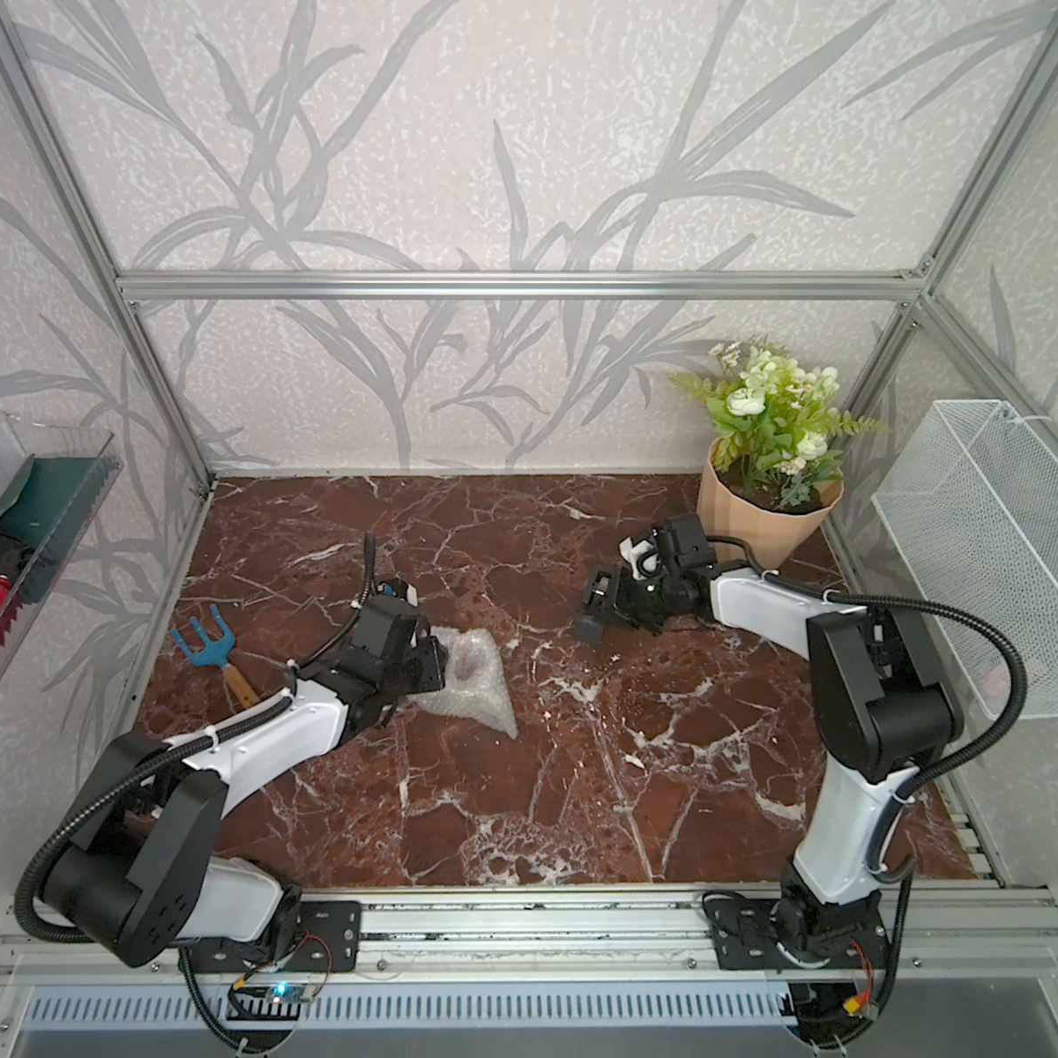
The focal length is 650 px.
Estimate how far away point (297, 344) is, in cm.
105.7
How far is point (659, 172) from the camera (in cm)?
86.2
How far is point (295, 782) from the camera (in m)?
0.870
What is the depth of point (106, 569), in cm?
97.2
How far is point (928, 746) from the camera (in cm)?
52.6
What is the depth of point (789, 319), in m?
1.036
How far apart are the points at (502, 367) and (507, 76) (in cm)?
41.8
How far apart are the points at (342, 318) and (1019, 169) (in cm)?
93.0
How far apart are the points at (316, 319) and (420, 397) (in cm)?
21.7
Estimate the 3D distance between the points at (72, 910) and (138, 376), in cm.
85.1
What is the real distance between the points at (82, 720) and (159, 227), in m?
0.701
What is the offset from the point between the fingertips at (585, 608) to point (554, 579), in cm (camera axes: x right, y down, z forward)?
-3.8, -3.7, 9.7
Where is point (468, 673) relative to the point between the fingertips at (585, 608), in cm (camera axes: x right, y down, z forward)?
-17.5, 7.9, -8.4
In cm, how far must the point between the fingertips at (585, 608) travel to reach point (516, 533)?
21.9
